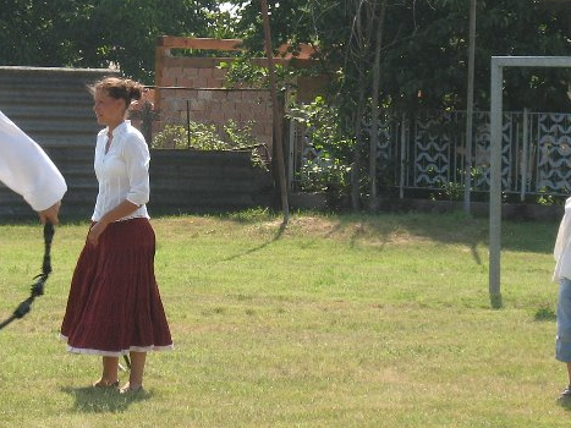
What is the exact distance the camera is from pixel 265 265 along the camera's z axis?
18507 mm

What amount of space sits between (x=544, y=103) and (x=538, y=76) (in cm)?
48

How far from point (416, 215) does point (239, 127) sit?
4471mm

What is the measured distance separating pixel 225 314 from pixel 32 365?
3.38m

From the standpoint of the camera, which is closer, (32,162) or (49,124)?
(32,162)

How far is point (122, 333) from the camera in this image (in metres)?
9.67

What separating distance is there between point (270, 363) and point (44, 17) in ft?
114

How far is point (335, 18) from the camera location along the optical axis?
83.3ft

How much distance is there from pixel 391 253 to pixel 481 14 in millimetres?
5848

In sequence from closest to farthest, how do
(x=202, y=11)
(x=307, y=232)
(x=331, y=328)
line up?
(x=331, y=328) → (x=307, y=232) → (x=202, y=11)

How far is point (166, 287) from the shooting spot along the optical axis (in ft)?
50.8

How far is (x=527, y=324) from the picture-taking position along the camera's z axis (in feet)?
43.6

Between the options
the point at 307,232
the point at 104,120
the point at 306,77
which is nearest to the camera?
the point at 104,120

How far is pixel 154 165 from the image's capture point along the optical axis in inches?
984

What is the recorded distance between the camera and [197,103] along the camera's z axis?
2707 centimetres

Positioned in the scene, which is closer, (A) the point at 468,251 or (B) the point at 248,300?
(B) the point at 248,300

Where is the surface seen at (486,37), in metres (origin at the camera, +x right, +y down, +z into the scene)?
(3.27, -2.88, 24.91)

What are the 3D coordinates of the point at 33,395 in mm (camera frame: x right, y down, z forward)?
(-1522, 1097, 9256)

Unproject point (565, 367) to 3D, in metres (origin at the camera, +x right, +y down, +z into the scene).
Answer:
(1.99, 1.09, 10.86)

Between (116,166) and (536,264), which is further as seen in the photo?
(536,264)

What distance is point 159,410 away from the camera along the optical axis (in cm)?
890

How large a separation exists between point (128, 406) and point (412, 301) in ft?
20.9

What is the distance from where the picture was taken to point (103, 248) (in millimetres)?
9826
